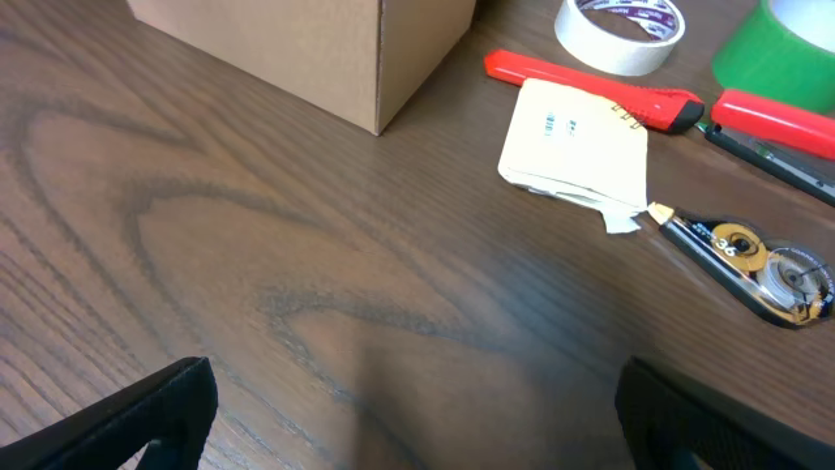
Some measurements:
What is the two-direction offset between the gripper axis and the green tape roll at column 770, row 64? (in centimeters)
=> You'd move 23.6 centimeters right and 5.7 centimeters up.
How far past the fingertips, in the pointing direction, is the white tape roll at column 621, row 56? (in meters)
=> Roughly 0.250 meters ahead of the tips.
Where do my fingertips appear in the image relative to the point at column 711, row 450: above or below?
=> In the image, the fingertips are above the point at column 711, row 450.
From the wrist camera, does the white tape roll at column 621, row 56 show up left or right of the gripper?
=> Right, no doubt.
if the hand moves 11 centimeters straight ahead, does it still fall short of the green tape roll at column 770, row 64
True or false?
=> True.
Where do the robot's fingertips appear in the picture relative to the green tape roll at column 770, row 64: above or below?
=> The robot's fingertips appear below the green tape roll at column 770, row 64 in the picture.
